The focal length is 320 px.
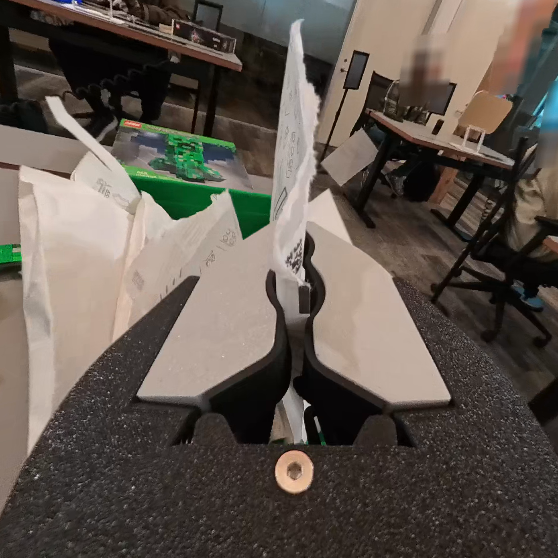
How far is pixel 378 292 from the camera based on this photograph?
89mm

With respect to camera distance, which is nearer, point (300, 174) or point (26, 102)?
point (300, 174)

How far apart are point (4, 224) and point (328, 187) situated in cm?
276.8

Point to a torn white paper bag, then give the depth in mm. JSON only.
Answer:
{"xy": [294, 134], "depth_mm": 93}

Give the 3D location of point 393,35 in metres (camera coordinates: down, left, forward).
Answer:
(-2.862, -1.351, 3.434)

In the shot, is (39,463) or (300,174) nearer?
(39,463)

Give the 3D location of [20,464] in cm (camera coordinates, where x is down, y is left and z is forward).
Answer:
(12.8, 18.0, 25.5)

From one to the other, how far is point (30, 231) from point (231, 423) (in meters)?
0.205

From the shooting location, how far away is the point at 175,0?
75.18 inches

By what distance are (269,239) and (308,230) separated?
0.015 meters

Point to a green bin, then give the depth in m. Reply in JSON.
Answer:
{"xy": [246, 209], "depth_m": 0.404}

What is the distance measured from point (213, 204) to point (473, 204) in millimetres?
4570

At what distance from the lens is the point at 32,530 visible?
5.2cm

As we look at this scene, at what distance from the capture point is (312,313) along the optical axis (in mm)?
90

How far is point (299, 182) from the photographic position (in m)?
0.082

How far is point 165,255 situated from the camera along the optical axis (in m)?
0.207

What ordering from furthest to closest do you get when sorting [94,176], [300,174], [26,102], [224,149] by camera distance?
[26,102]
[224,149]
[94,176]
[300,174]

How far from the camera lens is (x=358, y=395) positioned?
6.6cm

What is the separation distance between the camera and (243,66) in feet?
11.318
